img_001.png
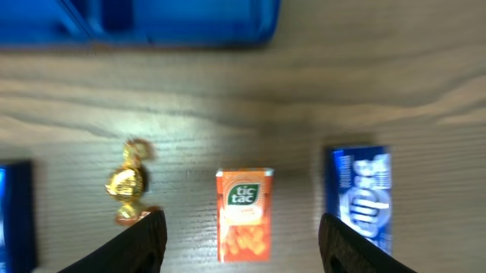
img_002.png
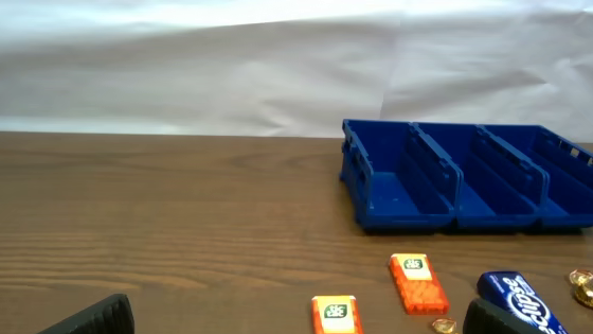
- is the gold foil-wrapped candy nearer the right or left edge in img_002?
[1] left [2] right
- [2]
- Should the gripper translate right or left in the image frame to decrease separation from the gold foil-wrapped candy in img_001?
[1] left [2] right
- [1]
